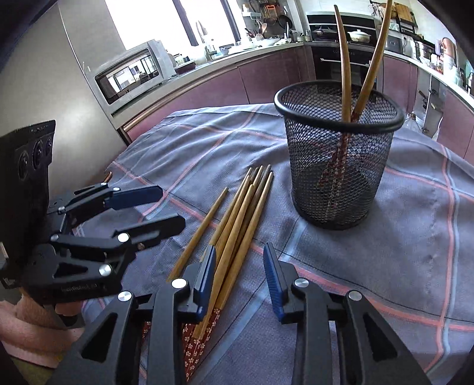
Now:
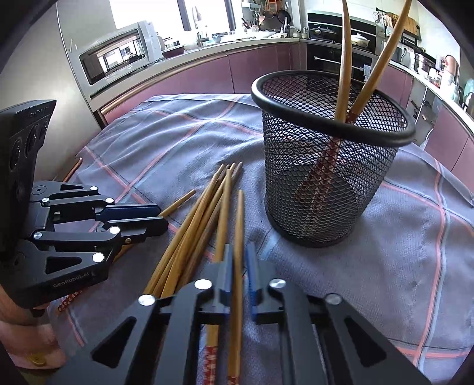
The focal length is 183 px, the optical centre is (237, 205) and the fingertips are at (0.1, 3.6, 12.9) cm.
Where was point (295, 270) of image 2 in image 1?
[322, 249]
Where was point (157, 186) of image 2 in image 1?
[193, 191]
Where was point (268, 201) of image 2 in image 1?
[295, 194]
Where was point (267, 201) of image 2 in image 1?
[294, 194]
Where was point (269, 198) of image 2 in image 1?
[295, 191]
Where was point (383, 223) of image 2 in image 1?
[395, 205]
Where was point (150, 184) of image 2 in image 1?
[186, 190]
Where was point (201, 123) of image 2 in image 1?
[226, 134]
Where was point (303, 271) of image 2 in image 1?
[329, 250]
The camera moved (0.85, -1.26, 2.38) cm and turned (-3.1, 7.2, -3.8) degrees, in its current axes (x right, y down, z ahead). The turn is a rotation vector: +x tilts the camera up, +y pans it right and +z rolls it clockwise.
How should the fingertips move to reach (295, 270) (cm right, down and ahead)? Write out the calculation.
In image 1: (322, 249)
Lens distortion: significant, but it mostly cancels in the depth
Corrected for the turn = (322, 249) rotated by (3.1, -7.2, 3.8) degrees = (292, 241)
Disparity in y = 241 - 270 = -29 px
Pixels from centre = 241 - 205 = 36 px
Depth = (focal length * move down - pixels from centre * move ahead) / disparity = (183 * (-1.26) - 36 * 2.38) / (-29) = (-230.58 - 85.68) / (-29) = -316.26 / (-29) = 10.9 cm
Right of the camera ~ 3.7 cm
Down from the camera ~ 4.2 cm
From the fingertips = (right, down, depth) - fingertips = (3.7, 4.2, 10.9) - (0.1, 3.6, 12.9) = (3.6, 0.6, -2.0) cm
If I closed now, would that point be between the fingertips? maybe
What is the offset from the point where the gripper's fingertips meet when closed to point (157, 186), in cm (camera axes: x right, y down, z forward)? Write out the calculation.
In image 1: (193, 191)
Lens distortion: too large to triangulate
Depth by eye ~ 18.1 cm
Right of the camera ~ -8.6 cm
Down from the camera ~ -2.0 cm
From the fingertips = (right, down, depth) - fingertips = (-8.6, -2.0, 18.1) - (0.1, 3.6, 12.9) = (-8.7, -5.6, 5.2) cm
If I closed now, would that point be between the fingertips? no
